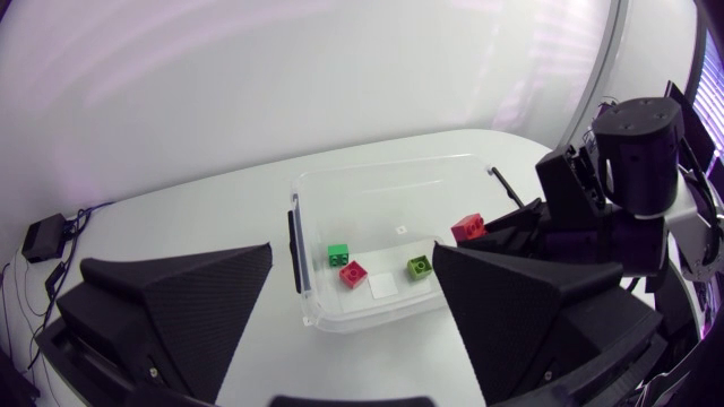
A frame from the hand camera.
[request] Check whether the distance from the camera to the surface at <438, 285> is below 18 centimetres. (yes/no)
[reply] no
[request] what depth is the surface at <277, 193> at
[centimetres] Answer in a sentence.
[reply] The surface at <277, 193> lies at roughly 52.2 centimetres from the camera.
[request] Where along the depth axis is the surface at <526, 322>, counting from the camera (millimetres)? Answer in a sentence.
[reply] The estimated depth of the surface at <526, 322> from the camera is 50 millimetres.
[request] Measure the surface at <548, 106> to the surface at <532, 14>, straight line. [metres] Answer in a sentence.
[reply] The vector from the surface at <548, 106> to the surface at <532, 14> has a length of 0.531 metres.
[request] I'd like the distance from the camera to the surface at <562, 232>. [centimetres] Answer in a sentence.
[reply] The distance between the lens and the surface at <562, 232> is 15.3 centimetres.
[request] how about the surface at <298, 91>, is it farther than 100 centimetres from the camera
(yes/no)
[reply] no
